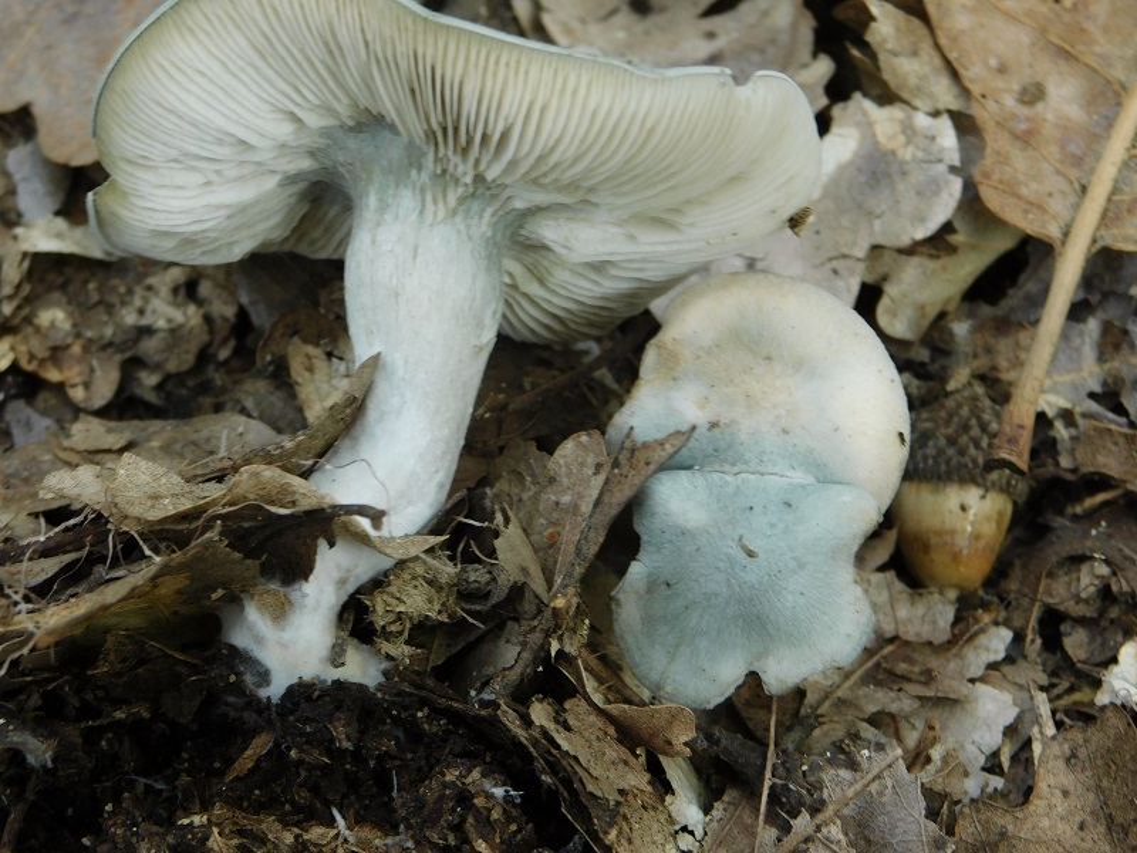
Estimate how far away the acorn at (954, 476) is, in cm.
46.0
